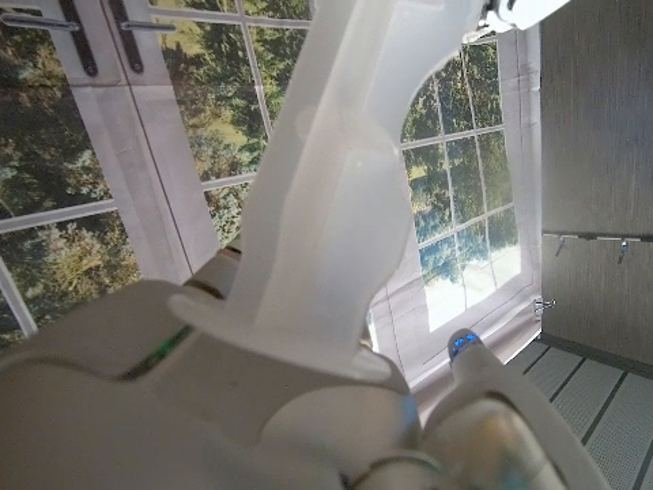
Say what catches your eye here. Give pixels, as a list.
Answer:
- pale plunger stem (342,162)

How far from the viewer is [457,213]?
0.70 m

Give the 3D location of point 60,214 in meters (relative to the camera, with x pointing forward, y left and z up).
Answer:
(0.381, 0.296, 0.031)

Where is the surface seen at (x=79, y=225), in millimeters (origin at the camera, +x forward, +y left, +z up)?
(389, 283, 20)

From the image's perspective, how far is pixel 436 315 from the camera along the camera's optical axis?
2.255 feet

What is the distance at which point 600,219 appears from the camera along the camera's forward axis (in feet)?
5.01

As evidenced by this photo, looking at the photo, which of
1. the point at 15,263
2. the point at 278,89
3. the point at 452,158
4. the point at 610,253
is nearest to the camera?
the point at 15,263

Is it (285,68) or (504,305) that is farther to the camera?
(504,305)

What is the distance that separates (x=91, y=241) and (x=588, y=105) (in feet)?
6.69

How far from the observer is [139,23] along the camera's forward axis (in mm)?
399

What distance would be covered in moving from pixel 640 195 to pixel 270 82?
1864mm

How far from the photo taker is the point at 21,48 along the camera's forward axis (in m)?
0.36

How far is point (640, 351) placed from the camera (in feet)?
5.00

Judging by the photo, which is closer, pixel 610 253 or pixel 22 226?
pixel 22 226

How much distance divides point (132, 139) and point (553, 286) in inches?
89.69

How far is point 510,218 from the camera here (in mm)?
811

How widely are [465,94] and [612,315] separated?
1771 mm

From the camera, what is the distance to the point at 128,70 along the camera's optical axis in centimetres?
39.7
